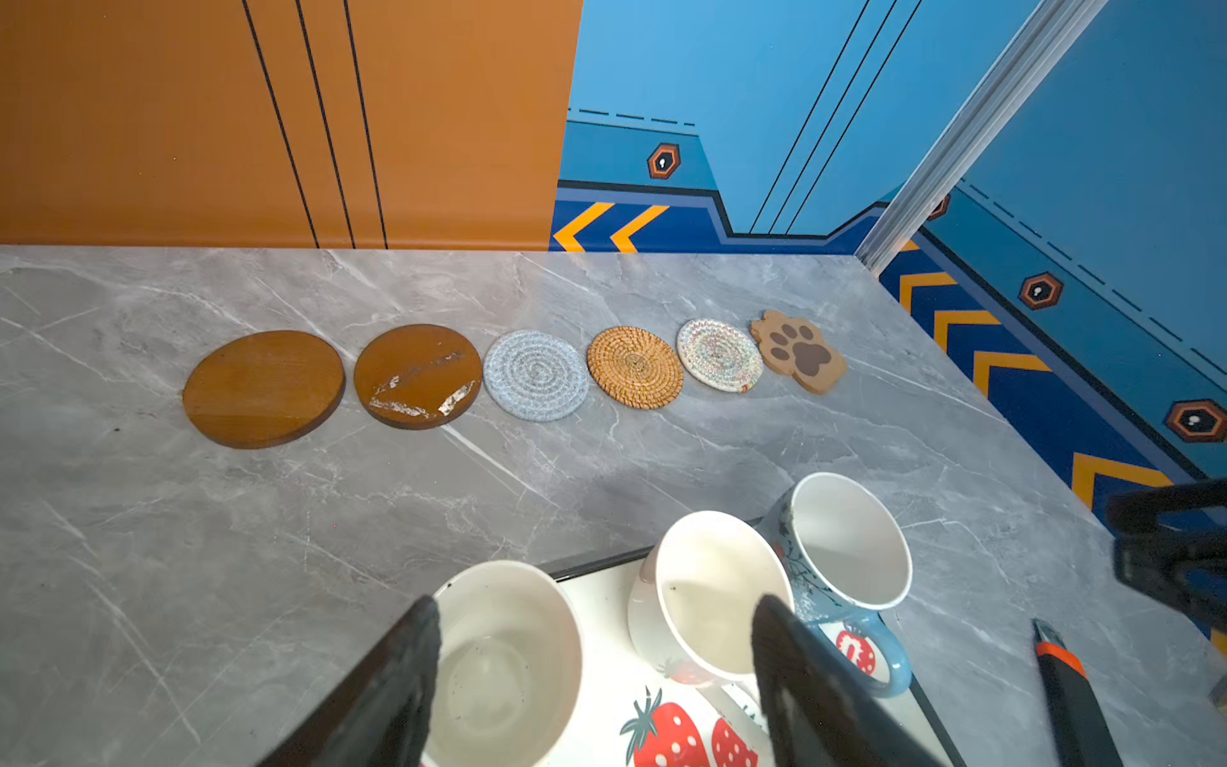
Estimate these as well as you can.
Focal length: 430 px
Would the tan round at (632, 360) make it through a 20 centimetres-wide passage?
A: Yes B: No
A: Yes
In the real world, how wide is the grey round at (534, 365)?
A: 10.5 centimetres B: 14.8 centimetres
A: 10.5 centimetres
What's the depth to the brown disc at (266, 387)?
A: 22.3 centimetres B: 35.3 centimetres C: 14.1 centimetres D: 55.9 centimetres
B: 35.3 centimetres
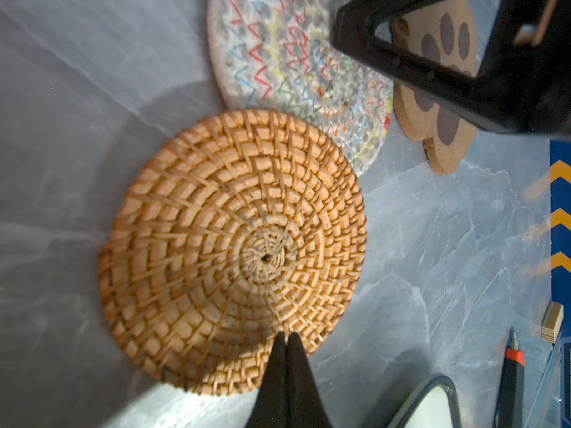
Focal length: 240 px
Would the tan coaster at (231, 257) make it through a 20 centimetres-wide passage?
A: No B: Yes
B: Yes
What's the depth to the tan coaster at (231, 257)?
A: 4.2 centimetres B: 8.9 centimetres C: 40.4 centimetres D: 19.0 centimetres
B: 8.9 centimetres
